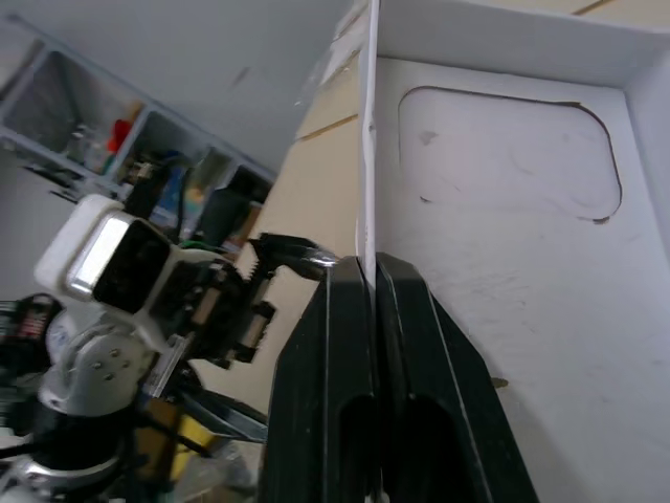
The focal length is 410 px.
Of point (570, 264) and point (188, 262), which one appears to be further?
point (188, 262)

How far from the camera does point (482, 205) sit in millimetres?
132

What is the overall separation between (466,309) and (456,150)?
5.5 cm

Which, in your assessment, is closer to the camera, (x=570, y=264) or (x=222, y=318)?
(x=570, y=264)

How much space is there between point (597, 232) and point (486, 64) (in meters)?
0.072

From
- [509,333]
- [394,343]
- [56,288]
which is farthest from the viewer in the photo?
[56,288]

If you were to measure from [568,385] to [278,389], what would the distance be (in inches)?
3.50

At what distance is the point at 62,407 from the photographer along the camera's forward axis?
246 millimetres

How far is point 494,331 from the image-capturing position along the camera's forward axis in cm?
11.5

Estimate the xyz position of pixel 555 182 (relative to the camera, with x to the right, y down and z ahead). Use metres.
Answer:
(0.077, -0.023, 0.141)

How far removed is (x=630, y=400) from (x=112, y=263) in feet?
0.638

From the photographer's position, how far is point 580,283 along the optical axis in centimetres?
12.6

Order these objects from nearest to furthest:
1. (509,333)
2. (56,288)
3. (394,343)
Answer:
(394,343) → (509,333) → (56,288)

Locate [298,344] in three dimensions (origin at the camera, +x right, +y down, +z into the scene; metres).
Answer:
(-0.005, 0.015, 0.065)

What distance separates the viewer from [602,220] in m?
0.137

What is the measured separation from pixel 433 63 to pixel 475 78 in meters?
0.016

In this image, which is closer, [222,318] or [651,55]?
[651,55]

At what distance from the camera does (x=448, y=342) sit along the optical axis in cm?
6.5

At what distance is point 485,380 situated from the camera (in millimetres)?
62

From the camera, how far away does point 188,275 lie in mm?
217

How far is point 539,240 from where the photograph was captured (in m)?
0.130

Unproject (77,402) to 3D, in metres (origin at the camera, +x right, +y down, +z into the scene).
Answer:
(-0.151, 0.091, 0.244)

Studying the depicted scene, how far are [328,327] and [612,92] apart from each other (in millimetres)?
160
